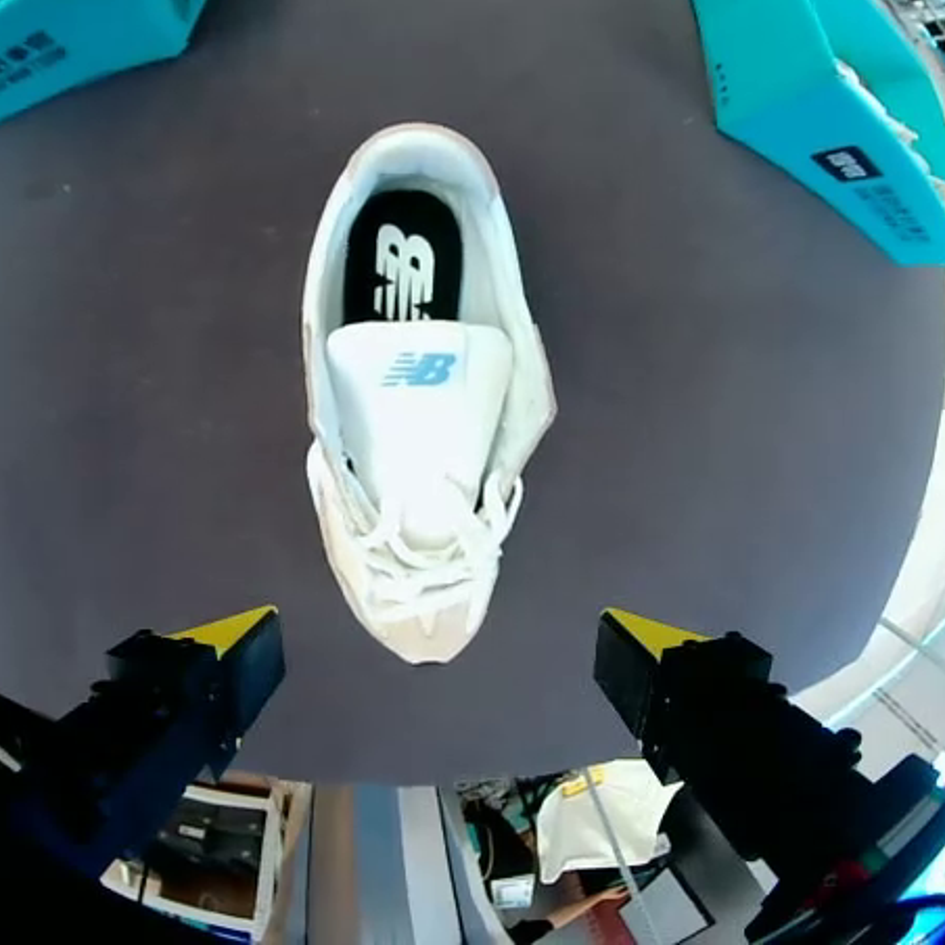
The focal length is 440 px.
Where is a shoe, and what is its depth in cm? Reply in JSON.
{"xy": [417, 446], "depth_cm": 17.6}
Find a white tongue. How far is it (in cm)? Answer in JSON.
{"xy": [417, 392], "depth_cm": 16.5}
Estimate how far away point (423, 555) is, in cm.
19.9
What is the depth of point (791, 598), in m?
0.38
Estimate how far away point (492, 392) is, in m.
0.17
